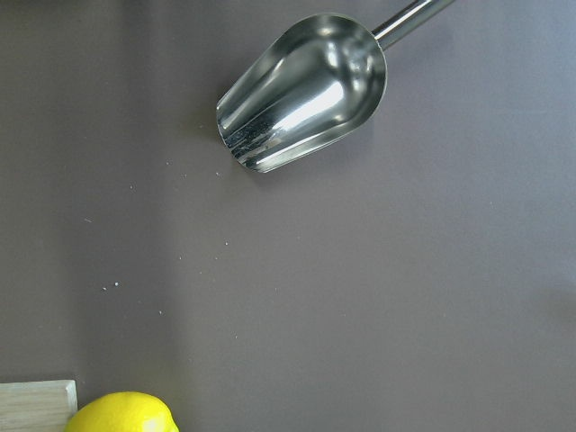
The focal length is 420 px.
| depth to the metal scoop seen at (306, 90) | 34.3 centimetres |
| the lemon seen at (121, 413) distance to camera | 33.6 centimetres |
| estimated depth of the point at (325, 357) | 38.9 centimetres |
